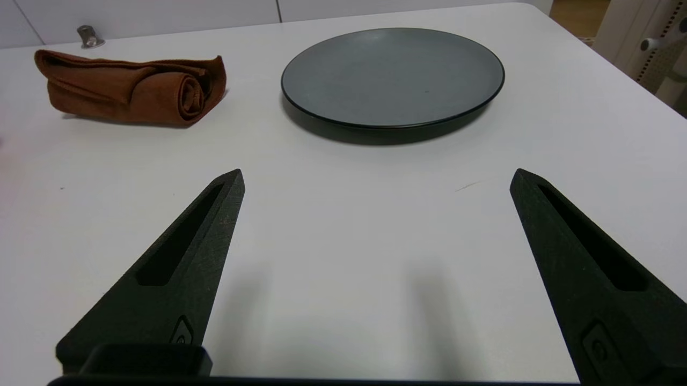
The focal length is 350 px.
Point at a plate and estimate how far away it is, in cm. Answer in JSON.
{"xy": [393, 76], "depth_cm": 39.6}
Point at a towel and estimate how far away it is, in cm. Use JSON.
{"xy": [132, 87], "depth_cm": 34.2}
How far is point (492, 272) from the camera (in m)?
0.21
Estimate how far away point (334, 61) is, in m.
0.42
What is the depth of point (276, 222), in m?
0.26
